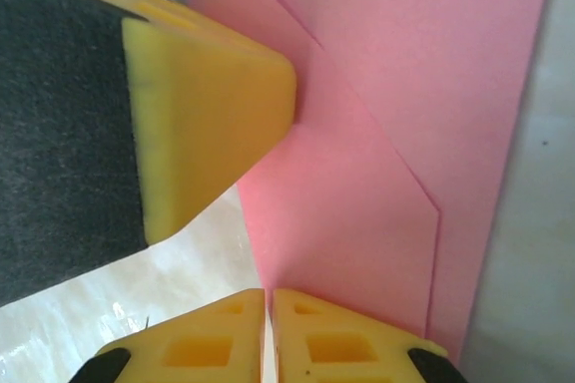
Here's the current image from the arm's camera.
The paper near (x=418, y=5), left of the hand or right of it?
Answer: right
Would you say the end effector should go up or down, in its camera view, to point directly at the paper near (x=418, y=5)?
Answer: up
